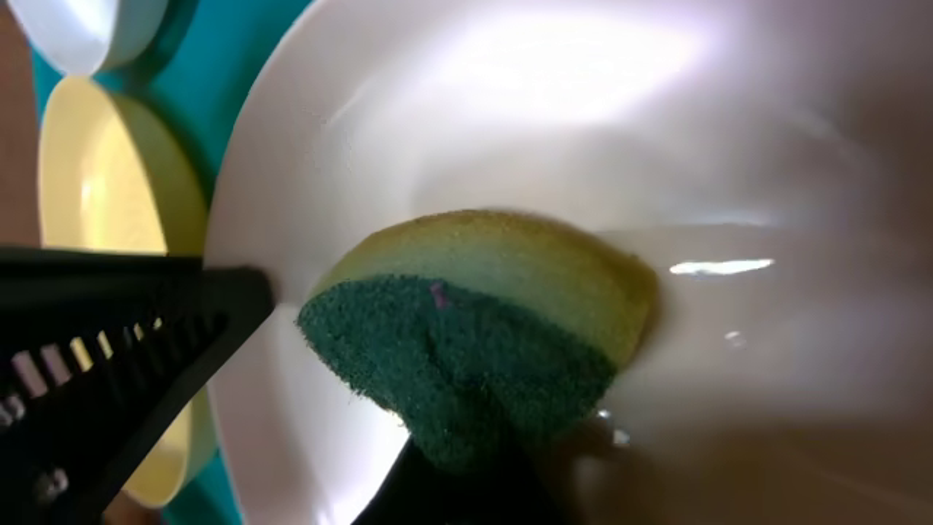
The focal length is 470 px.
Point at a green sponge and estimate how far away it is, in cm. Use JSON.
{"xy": [474, 315], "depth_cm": 7.1}
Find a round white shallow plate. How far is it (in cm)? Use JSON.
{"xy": [707, 129], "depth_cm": 7.0}
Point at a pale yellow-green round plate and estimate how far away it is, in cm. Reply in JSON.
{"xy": [121, 199], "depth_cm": 23.1}
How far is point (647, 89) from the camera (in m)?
0.07
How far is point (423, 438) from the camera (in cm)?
7.4
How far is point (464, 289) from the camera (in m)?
0.07
